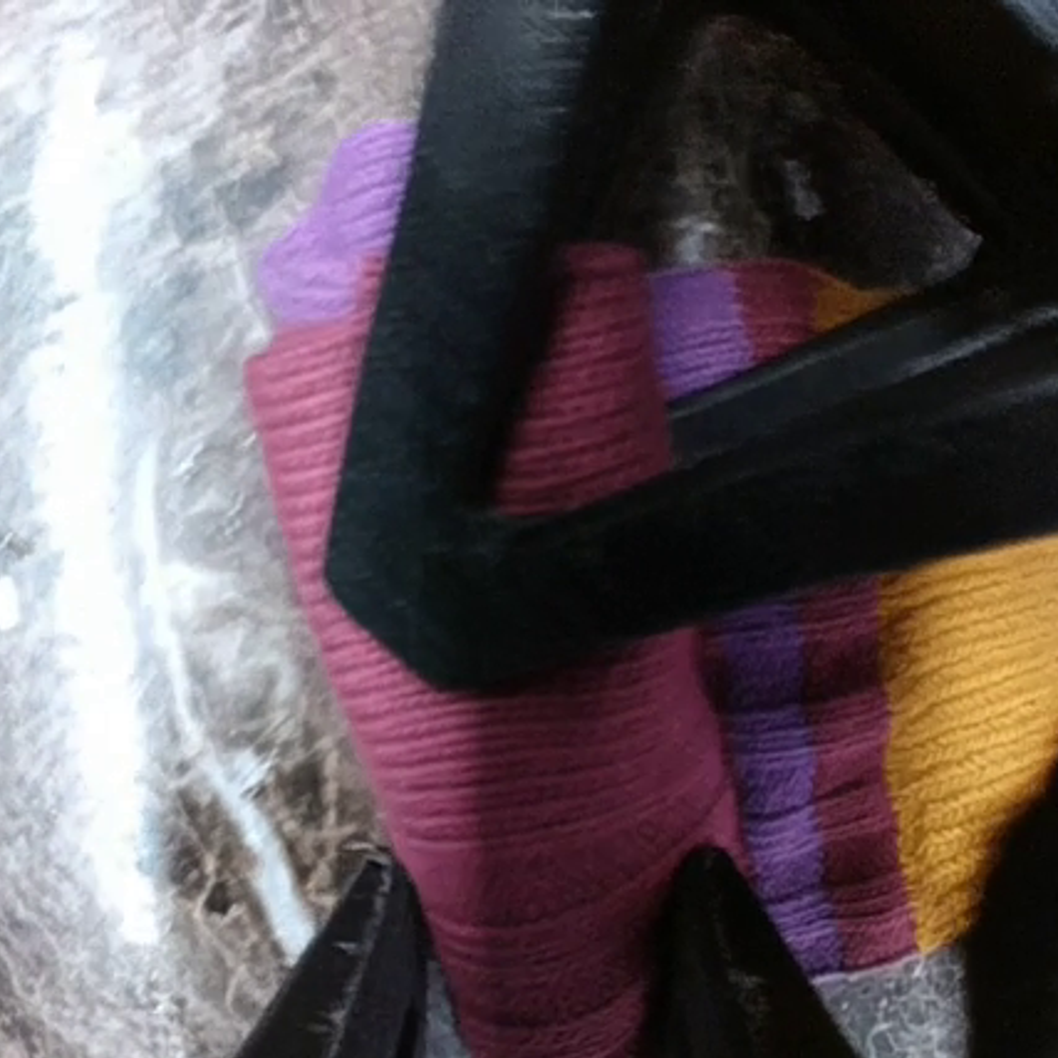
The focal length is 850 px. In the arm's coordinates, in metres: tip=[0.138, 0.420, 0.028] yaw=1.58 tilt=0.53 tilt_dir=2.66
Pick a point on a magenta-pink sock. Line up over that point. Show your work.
Magenta-pink sock: pixel (561, 744)
Where the gripper would land: (546, 899)
Error right in the picture ≈ -0.001 m
Error up in the picture ≈ 0.019 m
Picture right, in the arm's axes = (cos(yaw), sin(yaw)) = (cos(1.58), sin(1.58)) = (-0.009, 1.000)
Picture up, in the arm's axes = (-sin(yaw), cos(yaw)) = (-1.000, -0.009)
Move = error right × picture right + error up × picture up = -0.001 × (-0.009, 1.000) + 0.019 × (-1.000, -0.009) = (-0.019, -0.001) m
New position = tip + move = (0.138, 0.420) + (-0.019, -0.001) = (0.119, 0.419) m
Length of the move = √((-0.019)² + (-0.001)²) = 0.019 m
Already lined up (within 0.02 m)? 0.019 < 0.02, so yes
